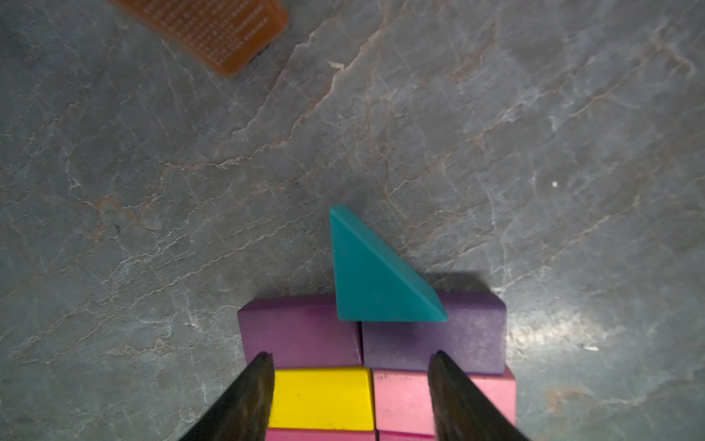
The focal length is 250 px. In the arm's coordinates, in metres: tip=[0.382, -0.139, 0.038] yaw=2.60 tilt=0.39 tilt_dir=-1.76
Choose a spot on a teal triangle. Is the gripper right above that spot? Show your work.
Teal triangle: pixel (375, 282)
Spot straight below the gripper: (355, 335)
Error right in the picture ≈ 0.009 m
Error up in the picture ≈ 0.030 m
Picture right, in the arm's axes = (cos(yaw), sin(yaw)) = (cos(2.60), sin(2.60)) = (-0.857, 0.516)
Picture up, in the arm's axes = (-sin(yaw), cos(yaw)) = (-0.516, -0.857)
Move = error right · picture right + error up · picture up = 0.009 · (-0.857, 0.516) + 0.030 · (-0.516, -0.857) = (-0.023, -0.021) m
Target = tip + move = (0.382, -0.139) + (-0.023, -0.021) = (0.359, -0.160) m
Distance to move = √((-0.023)² + (-0.021)²) = 0.031 m
Lined up (within 0.02 m)? 0.031 ≥ 0.02, so no
